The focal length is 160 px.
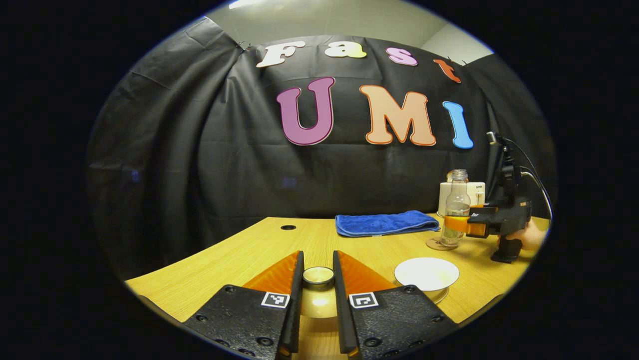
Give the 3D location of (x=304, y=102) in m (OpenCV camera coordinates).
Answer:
(-0.064, -0.415, 0.642)

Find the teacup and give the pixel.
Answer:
(426,275)

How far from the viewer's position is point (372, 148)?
0.63 m

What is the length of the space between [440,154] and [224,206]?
1.02 metres

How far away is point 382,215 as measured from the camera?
57.7cm

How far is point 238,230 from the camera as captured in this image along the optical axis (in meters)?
0.66

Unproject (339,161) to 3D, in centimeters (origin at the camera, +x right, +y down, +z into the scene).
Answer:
(8.7, -10.4, 65.4)

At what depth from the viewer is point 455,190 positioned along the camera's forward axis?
279 millimetres

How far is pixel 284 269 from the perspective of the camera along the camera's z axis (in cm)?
10.7

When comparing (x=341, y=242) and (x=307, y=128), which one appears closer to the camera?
(x=341, y=242)

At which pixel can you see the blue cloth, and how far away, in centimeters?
[385,222], 50.2 centimeters

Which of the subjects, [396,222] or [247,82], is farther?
[247,82]

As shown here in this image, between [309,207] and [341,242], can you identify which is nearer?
[341,242]

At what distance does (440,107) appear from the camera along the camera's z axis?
0.55 meters

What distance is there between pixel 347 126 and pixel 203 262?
0.71m

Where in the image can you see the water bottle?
(456,207)

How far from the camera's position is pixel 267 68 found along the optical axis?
0.67 m

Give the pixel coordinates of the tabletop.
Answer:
[239, 250]

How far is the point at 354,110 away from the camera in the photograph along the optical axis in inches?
24.37

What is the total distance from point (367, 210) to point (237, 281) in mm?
588

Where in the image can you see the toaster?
(474, 192)

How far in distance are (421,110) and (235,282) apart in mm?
927
